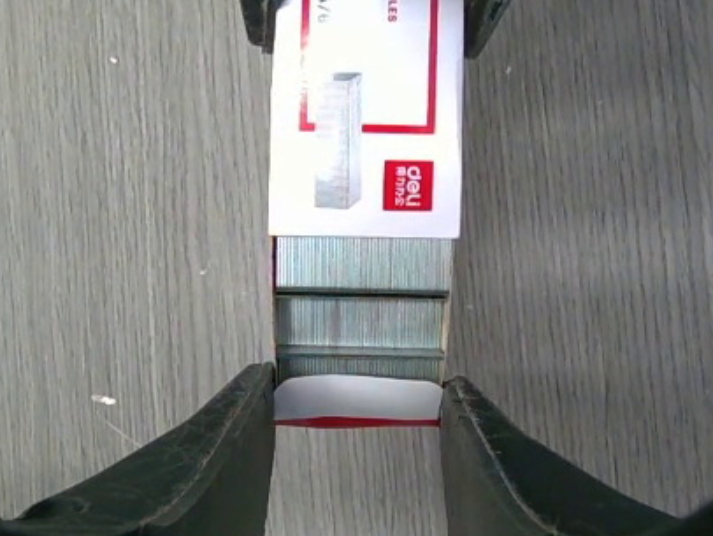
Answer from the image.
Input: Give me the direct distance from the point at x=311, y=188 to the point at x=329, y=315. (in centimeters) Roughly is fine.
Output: I get 3 centimeters.
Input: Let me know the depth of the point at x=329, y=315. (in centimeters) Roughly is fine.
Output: Its depth is about 14 centimeters.
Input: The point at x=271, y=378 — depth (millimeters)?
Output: The camera is 139 millimeters from the point at x=271, y=378.
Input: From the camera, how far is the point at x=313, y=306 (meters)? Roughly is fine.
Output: Somewhere near 0.14 meters.
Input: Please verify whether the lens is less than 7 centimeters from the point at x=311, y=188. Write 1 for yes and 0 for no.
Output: 0
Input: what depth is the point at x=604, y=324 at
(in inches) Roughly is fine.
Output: About 8 inches from the camera.
